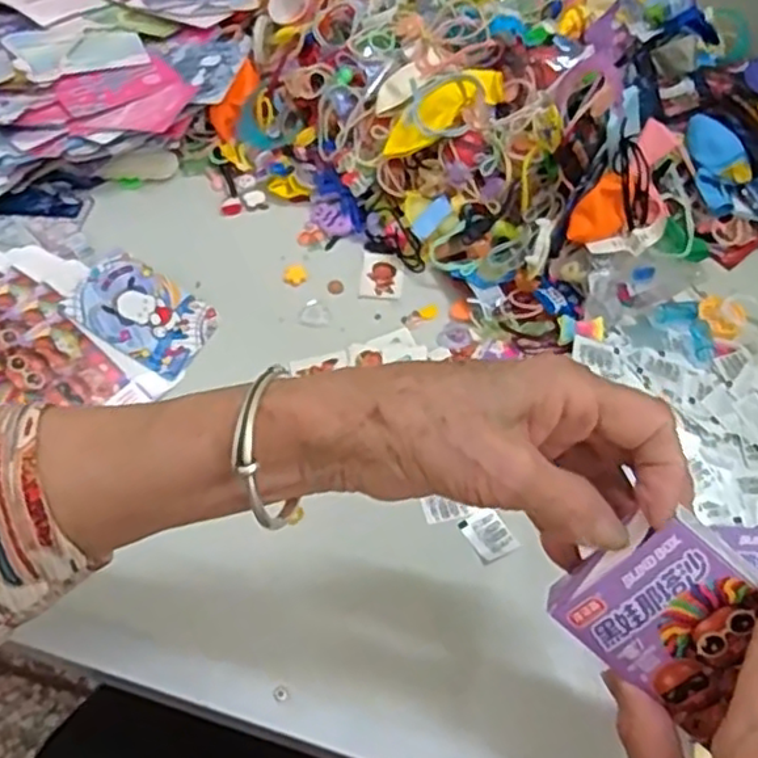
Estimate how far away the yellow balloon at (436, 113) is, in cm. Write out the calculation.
Edges: (383, 148), (503, 75)
Real size ≈ 9.9 cm
Size in the image = √((503 - 383)² + (148 - 75)²) = 140 px
Focal length ≈ 770 px
Distance from the camera = focal length · real size / size in the image = 770 · 9.9 / 140 = 54.5 cm
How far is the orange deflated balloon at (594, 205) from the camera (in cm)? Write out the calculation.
Edges: (605, 172), (604, 239)
Real size ≈ 4.5 cm
Size in the image = √((605 - 604)² + (239 - 172)²) = 67 px
Distance from the camera = focal length · real size / size in the image = 770 · 4.5 / 67 = 51.7 cm
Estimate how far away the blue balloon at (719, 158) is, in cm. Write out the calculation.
Edges: (701, 113), (727, 215)
Real size ≈ 7.9 cm
Size in the image = √((727 - 701)² + (215 - 113)²) = 105 px
Distance from the camera = focal length · real size / size in the image = 770 · 7.9 / 105 = 57.9 cm
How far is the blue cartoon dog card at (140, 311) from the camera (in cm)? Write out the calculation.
Edges: (85, 277), (199, 352)
Real size ≈ 9.1 cm
Size in the image = √((199 - 85)² + (352 - 277)²) = 136 px
Distance from the camera = focal length · real size / size in the image = 770 · 9.1 / 136 = 51.5 cm
